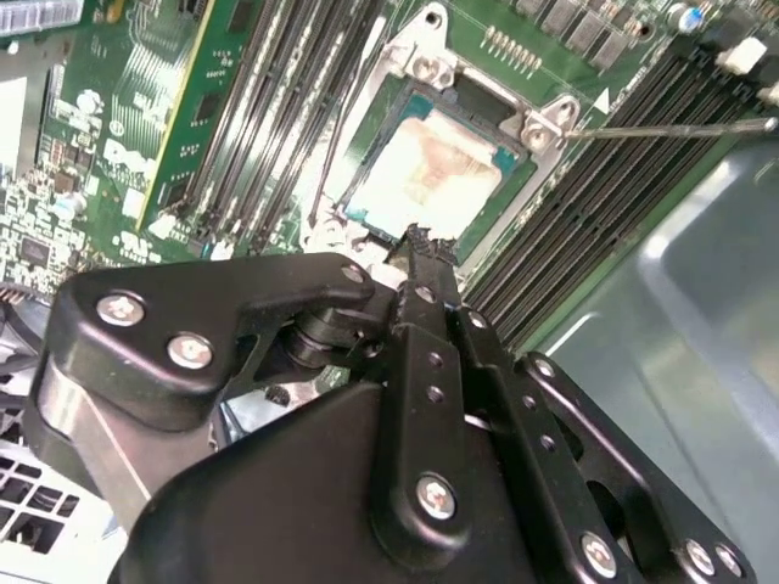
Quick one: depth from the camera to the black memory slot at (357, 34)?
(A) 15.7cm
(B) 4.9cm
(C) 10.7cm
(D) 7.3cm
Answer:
A
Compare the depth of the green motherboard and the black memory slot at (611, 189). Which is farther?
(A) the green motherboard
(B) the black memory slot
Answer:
B
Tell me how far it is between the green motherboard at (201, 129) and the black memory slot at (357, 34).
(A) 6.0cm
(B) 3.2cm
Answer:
A
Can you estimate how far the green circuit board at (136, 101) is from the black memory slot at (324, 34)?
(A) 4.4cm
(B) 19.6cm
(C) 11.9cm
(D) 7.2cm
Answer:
D
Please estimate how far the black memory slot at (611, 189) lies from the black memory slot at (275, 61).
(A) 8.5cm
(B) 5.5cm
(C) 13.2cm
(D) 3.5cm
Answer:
C
